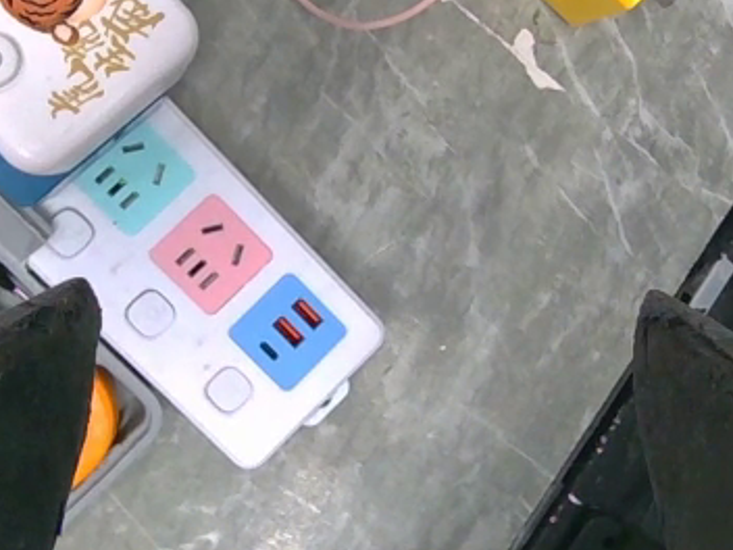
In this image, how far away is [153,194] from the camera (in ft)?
1.10

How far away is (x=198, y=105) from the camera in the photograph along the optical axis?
1.190 feet

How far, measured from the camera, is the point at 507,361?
1.331 ft

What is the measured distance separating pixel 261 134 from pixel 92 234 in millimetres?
81

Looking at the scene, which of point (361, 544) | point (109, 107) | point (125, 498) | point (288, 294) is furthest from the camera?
point (361, 544)

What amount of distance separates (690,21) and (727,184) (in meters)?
0.08

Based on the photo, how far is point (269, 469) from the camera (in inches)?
15.32

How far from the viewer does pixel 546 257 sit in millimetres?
403

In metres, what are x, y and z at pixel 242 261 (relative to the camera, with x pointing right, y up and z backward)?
(-0.047, 0.006, -0.344)

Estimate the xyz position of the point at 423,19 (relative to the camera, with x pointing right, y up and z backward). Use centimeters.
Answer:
(2.5, 10.9, -37.7)

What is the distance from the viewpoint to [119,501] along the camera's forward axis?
1.239ft

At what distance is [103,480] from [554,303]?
8.01 inches

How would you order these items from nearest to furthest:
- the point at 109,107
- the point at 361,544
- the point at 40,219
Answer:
1. the point at 109,107
2. the point at 40,219
3. the point at 361,544

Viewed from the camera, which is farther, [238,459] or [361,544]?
[361,544]

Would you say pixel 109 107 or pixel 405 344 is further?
pixel 405 344

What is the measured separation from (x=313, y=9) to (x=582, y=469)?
0.24 meters

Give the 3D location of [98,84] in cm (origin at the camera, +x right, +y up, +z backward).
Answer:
(-6.4, 4.6, -21.4)

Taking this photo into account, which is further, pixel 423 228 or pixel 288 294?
pixel 423 228

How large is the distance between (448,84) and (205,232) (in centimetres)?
12.4

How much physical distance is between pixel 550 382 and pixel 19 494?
0.32m

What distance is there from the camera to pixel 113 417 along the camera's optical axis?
0.34 m

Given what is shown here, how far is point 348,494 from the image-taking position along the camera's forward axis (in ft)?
1.31

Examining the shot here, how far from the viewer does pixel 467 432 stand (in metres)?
0.41
